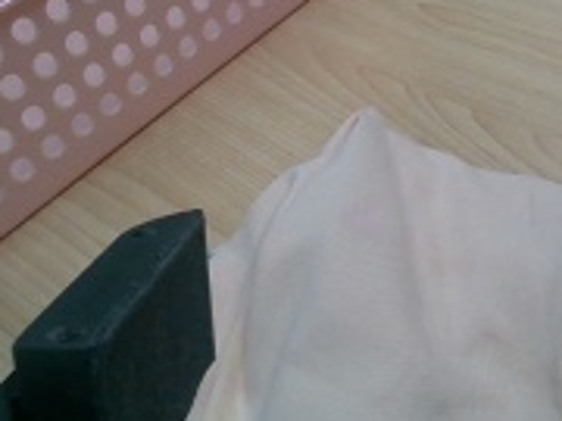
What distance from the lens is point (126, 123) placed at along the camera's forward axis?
31.3 centimetres

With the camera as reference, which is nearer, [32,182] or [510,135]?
[510,135]

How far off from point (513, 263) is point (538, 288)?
0.012 metres

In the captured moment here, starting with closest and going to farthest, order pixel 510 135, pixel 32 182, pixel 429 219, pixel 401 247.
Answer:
pixel 401 247 < pixel 429 219 < pixel 510 135 < pixel 32 182

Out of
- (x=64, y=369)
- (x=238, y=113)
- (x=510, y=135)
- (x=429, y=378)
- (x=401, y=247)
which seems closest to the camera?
(x=64, y=369)

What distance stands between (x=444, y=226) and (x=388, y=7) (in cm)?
17.5

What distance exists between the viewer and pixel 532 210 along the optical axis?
0.198 m

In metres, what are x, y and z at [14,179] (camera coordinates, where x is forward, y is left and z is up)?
(0.288, 0.104, 0.012)

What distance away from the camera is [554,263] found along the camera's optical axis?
17.7 cm

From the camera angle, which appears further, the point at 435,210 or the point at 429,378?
the point at 435,210

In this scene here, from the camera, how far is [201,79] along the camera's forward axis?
334 mm

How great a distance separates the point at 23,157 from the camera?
286 mm

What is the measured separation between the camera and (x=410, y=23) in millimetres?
329

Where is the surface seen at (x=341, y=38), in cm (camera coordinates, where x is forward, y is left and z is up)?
(33.5, -3.1, 8.5)

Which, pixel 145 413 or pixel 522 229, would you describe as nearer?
pixel 145 413

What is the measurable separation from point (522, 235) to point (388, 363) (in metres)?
0.062

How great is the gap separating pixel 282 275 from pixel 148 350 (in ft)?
0.353

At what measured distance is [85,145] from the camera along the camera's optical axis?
0.996ft

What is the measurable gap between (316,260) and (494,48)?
169 millimetres

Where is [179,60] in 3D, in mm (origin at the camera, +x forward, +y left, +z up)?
(320, 45, 68)

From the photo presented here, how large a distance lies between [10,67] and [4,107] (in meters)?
0.016

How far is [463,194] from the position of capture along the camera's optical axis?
0.217m

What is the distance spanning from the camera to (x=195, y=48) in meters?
0.323
